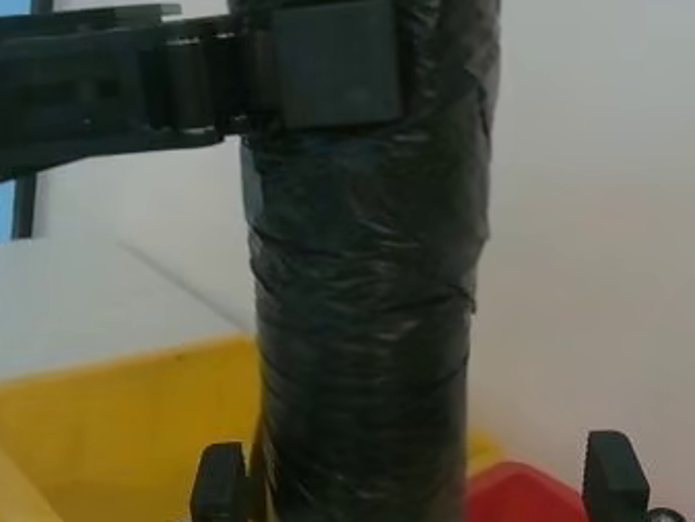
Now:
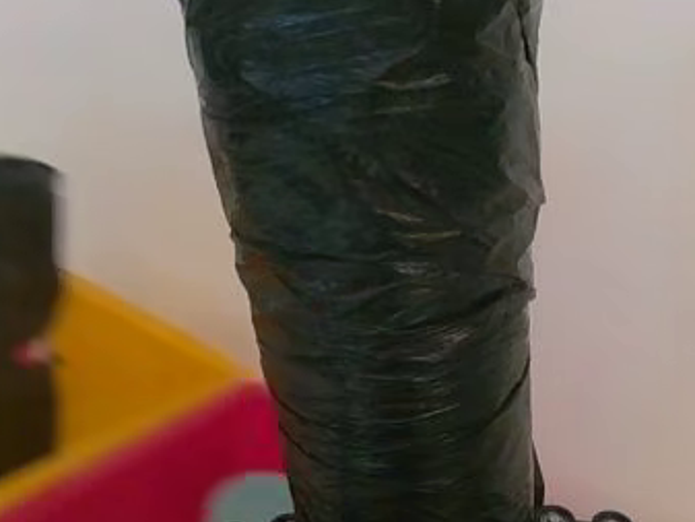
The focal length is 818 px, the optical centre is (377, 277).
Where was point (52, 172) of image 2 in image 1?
hidden
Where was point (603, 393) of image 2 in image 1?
out of view
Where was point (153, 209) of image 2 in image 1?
hidden
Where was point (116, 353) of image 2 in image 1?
hidden
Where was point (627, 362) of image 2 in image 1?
out of view
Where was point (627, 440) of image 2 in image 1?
out of view
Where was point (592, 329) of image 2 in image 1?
out of view
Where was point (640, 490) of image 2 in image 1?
out of view
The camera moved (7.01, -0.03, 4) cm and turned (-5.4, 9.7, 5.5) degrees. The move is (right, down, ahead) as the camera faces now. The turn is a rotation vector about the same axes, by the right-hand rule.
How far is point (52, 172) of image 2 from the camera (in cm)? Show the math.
Match in image 1: hidden, so can't triangulate
Estimated depth ≈ 37.2 cm
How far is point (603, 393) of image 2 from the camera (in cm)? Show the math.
Match in image 1: out of view, so can't triangulate
Estimated depth ≈ 38.9 cm
